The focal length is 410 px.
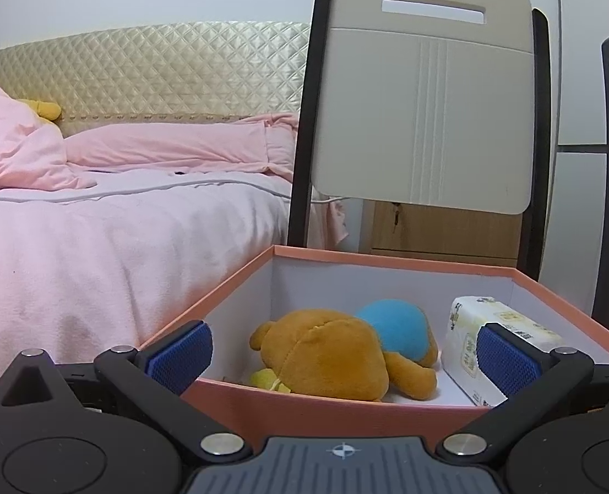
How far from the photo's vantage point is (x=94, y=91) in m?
1.286

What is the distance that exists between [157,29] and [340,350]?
1361mm

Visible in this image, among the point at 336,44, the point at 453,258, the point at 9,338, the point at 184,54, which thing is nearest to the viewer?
the point at 9,338

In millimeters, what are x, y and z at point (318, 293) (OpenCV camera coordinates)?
(17, 57, 502)

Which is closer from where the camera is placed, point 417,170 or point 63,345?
point 63,345

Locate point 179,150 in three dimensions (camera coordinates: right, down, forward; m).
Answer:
(-0.295, -0.222, 0.918)

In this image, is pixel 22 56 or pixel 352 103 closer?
pixel 352 103

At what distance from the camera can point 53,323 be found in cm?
16.3

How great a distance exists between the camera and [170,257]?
0.940 ft

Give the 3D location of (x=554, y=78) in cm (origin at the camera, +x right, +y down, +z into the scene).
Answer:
(89.7, -60.9, 120.7)

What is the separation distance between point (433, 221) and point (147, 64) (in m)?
1.074

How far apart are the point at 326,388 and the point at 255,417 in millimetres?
137

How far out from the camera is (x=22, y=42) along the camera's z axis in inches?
54.47

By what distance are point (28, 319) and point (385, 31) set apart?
1.746ft

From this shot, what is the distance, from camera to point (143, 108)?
1273 mm

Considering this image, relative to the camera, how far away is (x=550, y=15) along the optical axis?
3.817 feet

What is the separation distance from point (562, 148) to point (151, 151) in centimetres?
132.8

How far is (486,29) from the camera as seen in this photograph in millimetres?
478

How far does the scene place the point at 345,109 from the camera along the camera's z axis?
1.705 ft

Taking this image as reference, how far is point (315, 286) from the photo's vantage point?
50.1 centimetres

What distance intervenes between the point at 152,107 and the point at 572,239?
4.896 feet

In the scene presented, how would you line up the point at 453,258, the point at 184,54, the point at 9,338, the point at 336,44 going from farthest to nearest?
the point at 184,54, the point at 453,258, the point at 336,44, the point at 9,338

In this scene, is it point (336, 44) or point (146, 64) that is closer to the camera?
point (336, 44)
